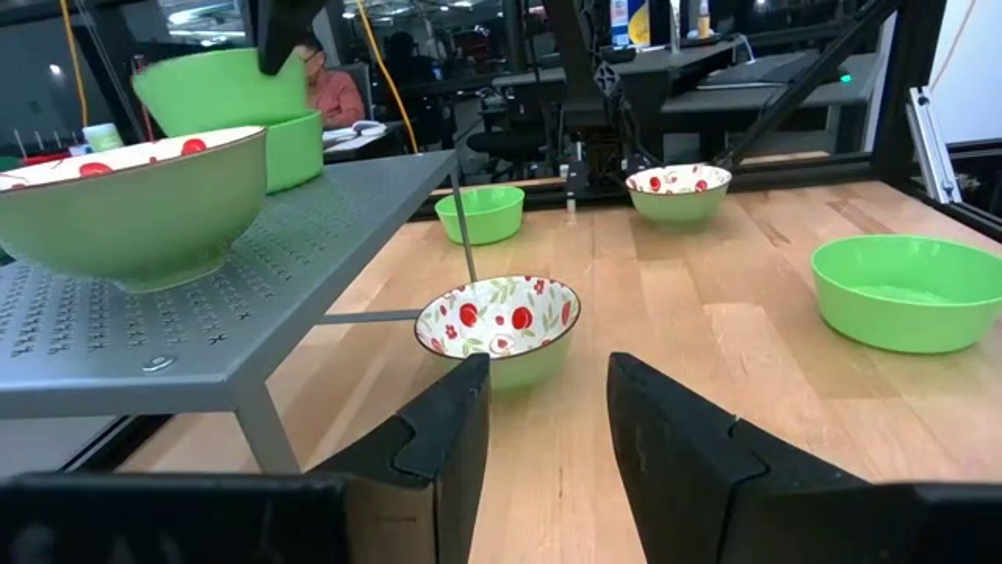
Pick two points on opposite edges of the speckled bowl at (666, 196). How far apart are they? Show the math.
Actual size ≈ 10.4 cm
Opposite edges: (630, 194), (724, 194)
Size in the image = 724 − 630 = 94 px
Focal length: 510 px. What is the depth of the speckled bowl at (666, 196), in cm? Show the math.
Distance from the camera = focal length × actual size ÷ size in the image = 510 × 10.4 ÷ 94 = 56.4 cm
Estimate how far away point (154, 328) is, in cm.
18.9
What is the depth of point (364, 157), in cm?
178.5
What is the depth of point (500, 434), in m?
0.340
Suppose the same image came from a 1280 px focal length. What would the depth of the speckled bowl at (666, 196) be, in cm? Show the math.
Distance from the camera = focal length × actual size ÷ size in the image = 1280 × 10.4 ÷ 94 = 141.6 cm
